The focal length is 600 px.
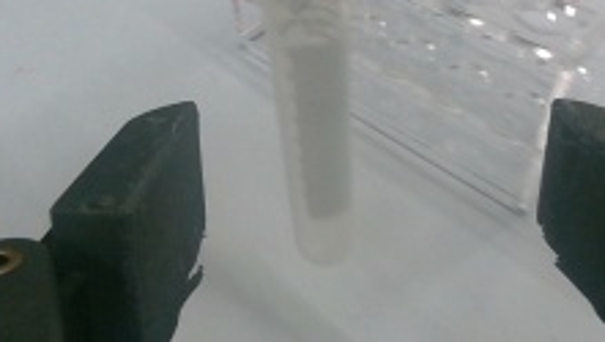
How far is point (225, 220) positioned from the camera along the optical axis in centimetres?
21.9

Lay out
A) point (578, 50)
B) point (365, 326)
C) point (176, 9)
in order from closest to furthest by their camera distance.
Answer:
point (578, 50) < point (365, 326) < point (176, 9)

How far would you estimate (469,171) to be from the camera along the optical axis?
22.6 centimetres

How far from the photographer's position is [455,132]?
0.707 ft

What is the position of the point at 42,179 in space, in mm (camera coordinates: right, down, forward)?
(-101, 3, 237)

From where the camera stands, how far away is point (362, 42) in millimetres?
226

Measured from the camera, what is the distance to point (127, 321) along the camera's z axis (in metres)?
0.08

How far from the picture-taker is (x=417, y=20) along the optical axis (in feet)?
0.65

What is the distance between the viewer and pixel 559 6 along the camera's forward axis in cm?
16.9

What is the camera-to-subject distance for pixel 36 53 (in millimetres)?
290

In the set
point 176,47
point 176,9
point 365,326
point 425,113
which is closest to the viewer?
point 365,326

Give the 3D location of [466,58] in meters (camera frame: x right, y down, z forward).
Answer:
(0.054, -0.037, 0.192)

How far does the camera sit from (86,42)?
11.55 inches

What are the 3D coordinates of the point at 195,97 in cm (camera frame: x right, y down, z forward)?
(-4.6, -3.3, 26.3)

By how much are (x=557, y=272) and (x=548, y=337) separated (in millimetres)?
25

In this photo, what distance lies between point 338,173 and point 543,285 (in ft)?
0.32

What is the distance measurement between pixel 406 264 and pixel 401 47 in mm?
77

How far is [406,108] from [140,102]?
0.12m

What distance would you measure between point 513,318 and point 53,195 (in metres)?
0.17

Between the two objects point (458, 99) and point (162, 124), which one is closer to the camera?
point (162, 124)

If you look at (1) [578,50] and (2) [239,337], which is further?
(2) [239,337]

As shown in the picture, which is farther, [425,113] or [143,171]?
[425,113]
